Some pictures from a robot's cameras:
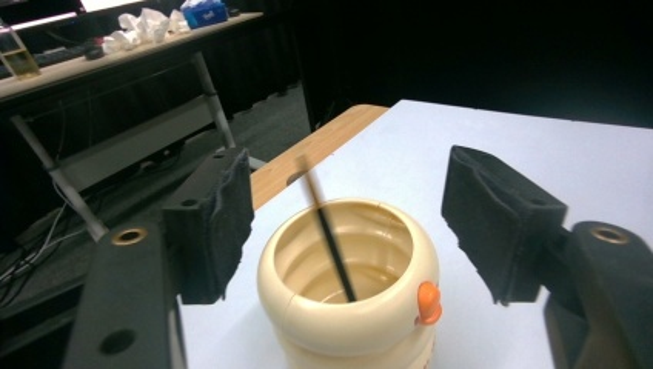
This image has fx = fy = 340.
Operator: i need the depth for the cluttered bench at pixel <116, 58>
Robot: 99.2 centimeters.
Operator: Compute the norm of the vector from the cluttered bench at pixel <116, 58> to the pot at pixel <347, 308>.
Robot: 113.9 centimeters.
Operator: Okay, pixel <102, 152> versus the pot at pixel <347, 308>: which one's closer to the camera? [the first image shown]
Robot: The pot at pixel <347, 308>.
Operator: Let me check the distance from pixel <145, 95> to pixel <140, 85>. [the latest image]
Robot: 5.4 centimeters.
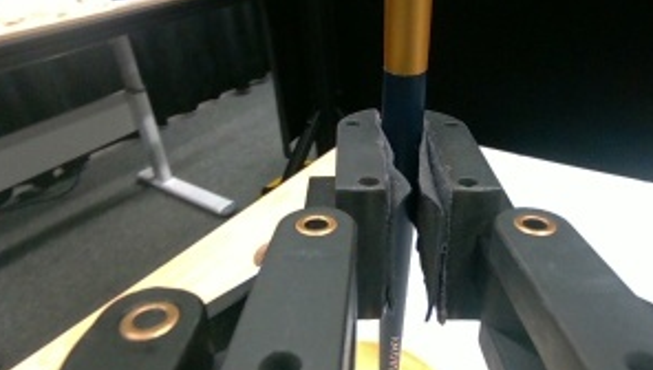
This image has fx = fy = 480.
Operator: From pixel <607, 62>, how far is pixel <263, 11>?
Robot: 91.5 centimeters.
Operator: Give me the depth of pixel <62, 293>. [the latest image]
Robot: 144.3 centimeters.
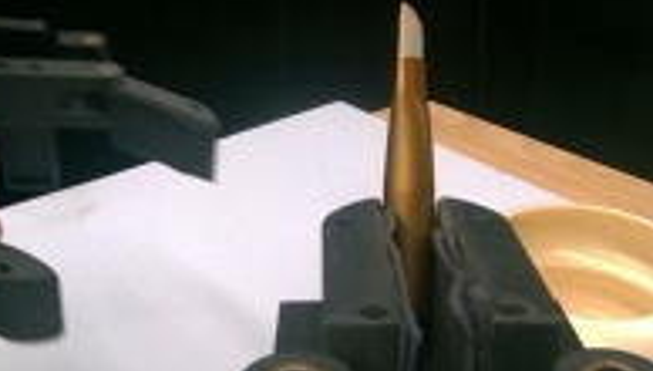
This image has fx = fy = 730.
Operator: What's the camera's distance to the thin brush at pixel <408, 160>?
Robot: 12.8 centimeters.
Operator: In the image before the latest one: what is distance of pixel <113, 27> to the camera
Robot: 105.8 centimeters.
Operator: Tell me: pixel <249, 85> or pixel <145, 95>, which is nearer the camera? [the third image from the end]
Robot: Pixel <145, 95>.
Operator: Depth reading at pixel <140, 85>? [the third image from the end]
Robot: 160.1 centimeters.
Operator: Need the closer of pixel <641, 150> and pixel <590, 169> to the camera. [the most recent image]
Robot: Pixel <590, 169>.
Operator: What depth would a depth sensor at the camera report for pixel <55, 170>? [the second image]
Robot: 198.6 centimeters.
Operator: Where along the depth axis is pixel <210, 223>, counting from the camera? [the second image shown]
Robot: 166.8 centimeters.
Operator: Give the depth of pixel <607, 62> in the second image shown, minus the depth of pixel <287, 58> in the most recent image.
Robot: -51.9 centimeters.
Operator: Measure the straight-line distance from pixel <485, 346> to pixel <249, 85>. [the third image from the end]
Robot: 242.2 centimeters.
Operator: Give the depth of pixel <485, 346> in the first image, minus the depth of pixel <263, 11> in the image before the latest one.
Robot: -112.3 centimeters.
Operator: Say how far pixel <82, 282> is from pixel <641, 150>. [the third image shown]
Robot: 146.9 centimeters.
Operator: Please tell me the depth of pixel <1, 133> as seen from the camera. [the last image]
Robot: 24.7 centimeters.
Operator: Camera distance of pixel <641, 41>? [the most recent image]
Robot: 153.3 centimeters.
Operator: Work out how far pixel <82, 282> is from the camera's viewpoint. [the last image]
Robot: 44.9 centimeters.
